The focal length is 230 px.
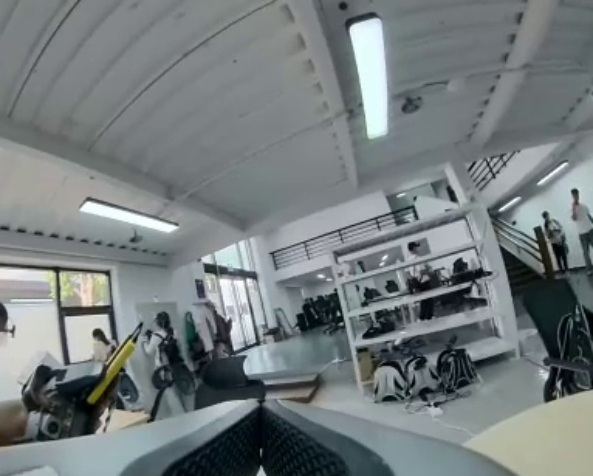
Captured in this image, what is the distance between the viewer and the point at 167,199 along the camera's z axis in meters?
2.388

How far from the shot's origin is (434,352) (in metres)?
2.248

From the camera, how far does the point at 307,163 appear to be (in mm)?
2974

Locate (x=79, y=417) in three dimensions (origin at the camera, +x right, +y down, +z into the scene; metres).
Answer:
(-0.275, 0.218, 0.163)

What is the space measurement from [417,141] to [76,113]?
3627mm

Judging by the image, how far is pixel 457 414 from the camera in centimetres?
145.0

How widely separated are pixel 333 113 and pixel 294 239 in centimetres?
645.4

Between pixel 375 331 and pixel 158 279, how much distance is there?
3.910 m

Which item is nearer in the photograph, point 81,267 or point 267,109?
point 267,109

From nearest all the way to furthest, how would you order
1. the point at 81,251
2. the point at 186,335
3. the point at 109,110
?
the point at 109,110, the point at 81,251, the point at 186,335

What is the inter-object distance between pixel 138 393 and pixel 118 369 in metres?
3.499

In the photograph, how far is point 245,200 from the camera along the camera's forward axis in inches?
133.16

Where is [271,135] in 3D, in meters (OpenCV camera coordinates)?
(-0.227, -1.027, 2.314)

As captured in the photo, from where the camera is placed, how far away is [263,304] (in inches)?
252.09

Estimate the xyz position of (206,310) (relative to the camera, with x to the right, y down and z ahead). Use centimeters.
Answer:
(-189.3, 150.7, 451.1)

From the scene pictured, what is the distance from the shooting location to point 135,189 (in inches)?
78.72

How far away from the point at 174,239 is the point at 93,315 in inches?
74.64

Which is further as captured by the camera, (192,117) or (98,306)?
(98,306)

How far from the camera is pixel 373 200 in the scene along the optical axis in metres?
9.091

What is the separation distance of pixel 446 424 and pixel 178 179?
3486 millimetres

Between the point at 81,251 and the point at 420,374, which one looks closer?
the point at 420,374

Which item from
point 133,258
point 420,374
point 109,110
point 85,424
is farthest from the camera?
point 133,258

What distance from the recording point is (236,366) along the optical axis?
103.1 cm
